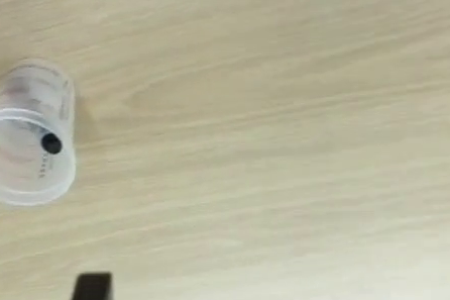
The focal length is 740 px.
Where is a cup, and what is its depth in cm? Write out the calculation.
Location: (3, 171)
Edge pixels: (18, 65), (18, 205)
Span in pixels = 205 - 65 = 140 px
True span: about 12.9 cm
Distance from the camera = focal length * true span / span in pixels = 740 * 12.9 / 140 = 68.2 cm
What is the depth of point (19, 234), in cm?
80.2
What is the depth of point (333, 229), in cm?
79.8
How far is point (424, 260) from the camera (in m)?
0.831
